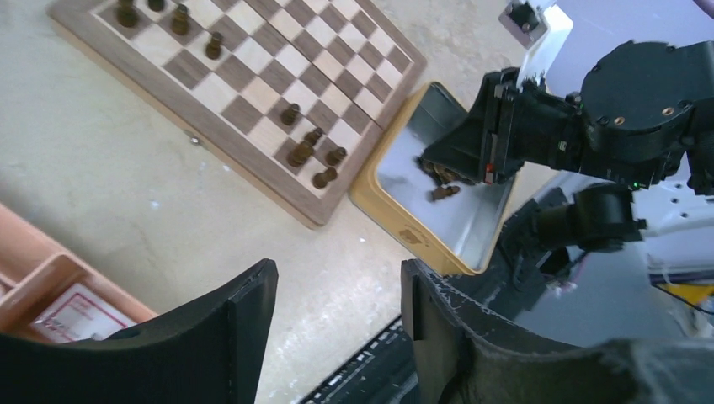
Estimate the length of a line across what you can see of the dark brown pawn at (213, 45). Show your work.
True size ≈ 2.6 cm
Opposite edges: (212, 59), (215, 32)
Size in the image = √((215 - 212)² + (59 - 32)²) = 27 px
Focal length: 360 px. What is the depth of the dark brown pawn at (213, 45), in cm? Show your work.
Depth = focal length × true size / size in the image = 360 × 2.6 / 27 = 34.7 cm
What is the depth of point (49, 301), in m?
0.25
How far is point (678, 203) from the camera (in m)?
0.41
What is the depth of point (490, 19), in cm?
64.0
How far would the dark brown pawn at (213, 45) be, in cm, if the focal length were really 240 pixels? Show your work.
Depth = focal length × true size / size in the image = 240 × 2.6 / 27 = 23.1 cm
